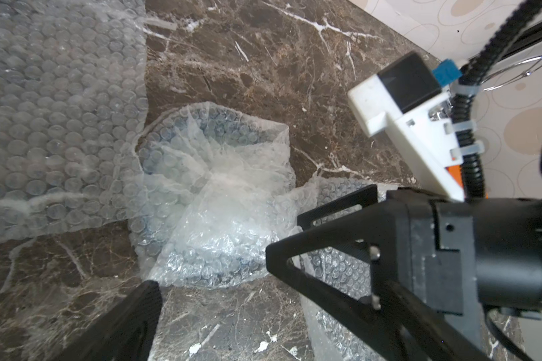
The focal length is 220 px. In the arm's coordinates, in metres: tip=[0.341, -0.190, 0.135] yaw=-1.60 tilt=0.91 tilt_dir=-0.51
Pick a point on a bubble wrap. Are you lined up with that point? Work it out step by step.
Bubble wrap: pixel (50, 102)
Going straight down, the gripper lands at: (207, 270)
Error right in the picture ≈ -0.122 m
Error up in the picture ≈ 0.116 m
Picture right, in the arm's axes = (cos(yaw), sin(yaw)) = (cos(-1.60), sin(-1.60)) = (-0.029, -1.000)
Picture up, in the arm's axes = (-sin(yaw), cos(yaw)) = (1.000, -0.029)
Move = error right × picture right + error up × picture up = -0.122 × (-0.029, -1.000) + 0.116 × (1.000, -0.029) = (0.120, 0.119) m
Target = tip + move = (0.341, -0.190) + (0.120, 0.119) = (0.461, -0.071) m
Distance to move = √(0.120² + 0.119²) = 0.169 m
Lined up (within 0.02 m)? 0.169 ≥ 0.02, so no
